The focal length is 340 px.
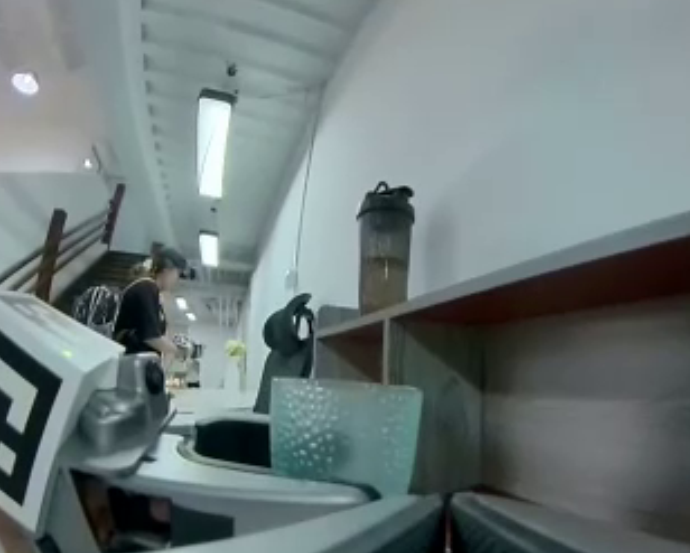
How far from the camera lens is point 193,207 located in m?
3.589

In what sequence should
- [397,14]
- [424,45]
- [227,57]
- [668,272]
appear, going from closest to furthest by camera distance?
1. [668,272]
2. [424,45]
3. [397,14]
4. [227,57]

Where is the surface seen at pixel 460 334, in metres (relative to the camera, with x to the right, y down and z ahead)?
(0.133, 0.067, 0.375)

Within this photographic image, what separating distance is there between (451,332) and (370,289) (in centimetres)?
15.0

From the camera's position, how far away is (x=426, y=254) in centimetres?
55.0

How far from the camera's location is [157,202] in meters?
3.256

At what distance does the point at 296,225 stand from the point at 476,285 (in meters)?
1.638

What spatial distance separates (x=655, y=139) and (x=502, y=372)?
11.45 inches

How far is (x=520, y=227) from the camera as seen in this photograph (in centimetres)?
35.9

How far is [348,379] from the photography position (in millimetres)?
623

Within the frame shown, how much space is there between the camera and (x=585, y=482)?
0.216 metres

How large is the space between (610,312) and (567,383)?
82 mm

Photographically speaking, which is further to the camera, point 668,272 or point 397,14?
point 397,14

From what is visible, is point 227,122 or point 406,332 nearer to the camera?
point 406,332

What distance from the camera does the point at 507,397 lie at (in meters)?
0.332

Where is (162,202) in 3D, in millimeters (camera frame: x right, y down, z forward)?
(-1802, -740, 3353)

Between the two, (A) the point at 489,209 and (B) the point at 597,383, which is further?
(A) the point at 489,209

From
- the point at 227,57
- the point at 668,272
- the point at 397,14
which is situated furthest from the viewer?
the point at 227,57

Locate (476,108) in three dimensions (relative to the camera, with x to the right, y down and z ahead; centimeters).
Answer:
(19.2, -27.3, 49.1)

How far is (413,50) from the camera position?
79.7 cm

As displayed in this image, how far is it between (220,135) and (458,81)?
177.8 centimetres

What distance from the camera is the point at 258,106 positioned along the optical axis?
2.224 m

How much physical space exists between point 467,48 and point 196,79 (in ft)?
6.692
